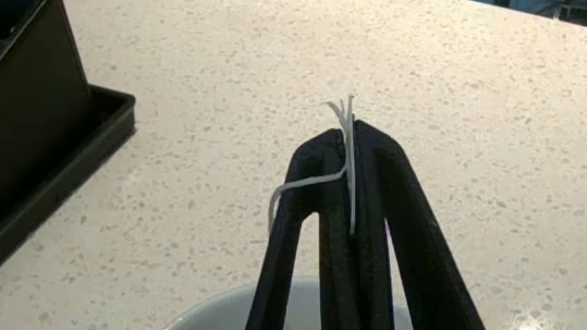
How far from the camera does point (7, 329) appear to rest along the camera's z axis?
0.297 metres

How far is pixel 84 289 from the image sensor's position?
0.311 meters

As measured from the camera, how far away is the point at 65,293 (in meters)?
0.311

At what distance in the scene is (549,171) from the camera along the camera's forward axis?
34.8cm

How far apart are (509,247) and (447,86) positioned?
4.89 inches

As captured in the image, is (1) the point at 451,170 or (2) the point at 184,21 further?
(2) the point at 184,21

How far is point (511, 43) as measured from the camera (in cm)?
43.8

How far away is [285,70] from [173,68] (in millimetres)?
72

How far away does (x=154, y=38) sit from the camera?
471 mm

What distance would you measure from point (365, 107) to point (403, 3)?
0.120m

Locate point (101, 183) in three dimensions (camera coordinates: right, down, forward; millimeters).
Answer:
(-100, 10, 366)

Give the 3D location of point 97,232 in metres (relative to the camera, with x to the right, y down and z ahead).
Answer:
(-0.095, 0.033, 0.339)

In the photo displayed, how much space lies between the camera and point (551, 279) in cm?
29.8

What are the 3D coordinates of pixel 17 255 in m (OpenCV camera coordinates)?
(-0.131, 0.043, 0.333)

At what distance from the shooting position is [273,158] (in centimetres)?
36.9

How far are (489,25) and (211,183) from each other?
0.216 metres

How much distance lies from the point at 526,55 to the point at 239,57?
0.176 m

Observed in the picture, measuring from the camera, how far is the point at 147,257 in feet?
1.061

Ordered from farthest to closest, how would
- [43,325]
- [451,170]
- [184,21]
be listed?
[184,21] > [451,170] > [43,325]

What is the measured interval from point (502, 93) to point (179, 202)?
191 millimetres

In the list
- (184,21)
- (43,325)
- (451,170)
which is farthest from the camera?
(184,21)
